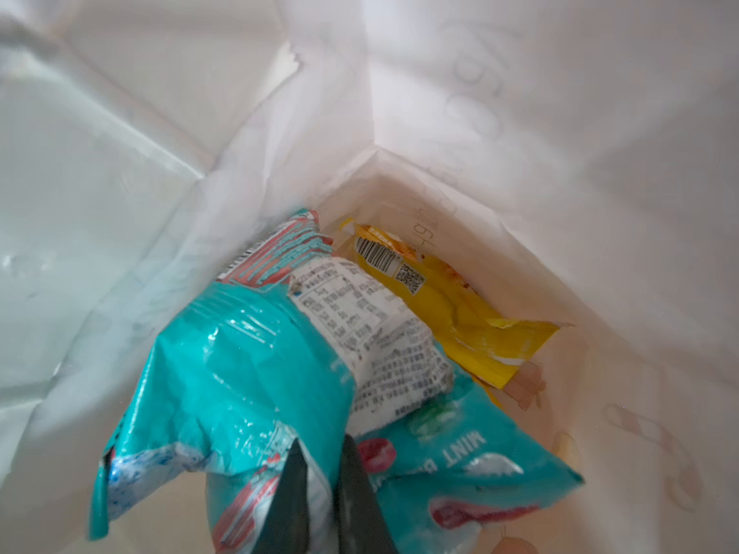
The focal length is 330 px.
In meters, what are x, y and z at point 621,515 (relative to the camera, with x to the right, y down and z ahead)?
(0.101, 0.091, 0.153)

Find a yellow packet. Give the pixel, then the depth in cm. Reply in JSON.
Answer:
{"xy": [464, 319], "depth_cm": 18.8}

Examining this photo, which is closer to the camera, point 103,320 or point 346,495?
point 346,495

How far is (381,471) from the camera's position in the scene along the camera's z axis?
92 millimetres

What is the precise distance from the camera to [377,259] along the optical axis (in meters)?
0.198

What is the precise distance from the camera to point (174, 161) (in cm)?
8.0

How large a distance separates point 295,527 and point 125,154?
0.279 ft

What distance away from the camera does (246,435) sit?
3.61 inches

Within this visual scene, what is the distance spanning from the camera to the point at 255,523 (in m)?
0.091

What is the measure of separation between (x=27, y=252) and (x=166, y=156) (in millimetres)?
39

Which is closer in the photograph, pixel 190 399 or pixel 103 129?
pixel 103 129

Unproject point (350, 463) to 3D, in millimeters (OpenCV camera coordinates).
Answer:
(-5, 42, 80)

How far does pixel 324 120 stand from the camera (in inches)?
4.02

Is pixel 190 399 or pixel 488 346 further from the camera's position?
pixel 488 346

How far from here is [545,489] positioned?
9.6cm

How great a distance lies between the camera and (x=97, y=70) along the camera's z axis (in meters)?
0.055

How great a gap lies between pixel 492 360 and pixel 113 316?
0.183m

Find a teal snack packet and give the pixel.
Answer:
(233, 375)

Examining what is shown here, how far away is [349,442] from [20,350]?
9.3 cm
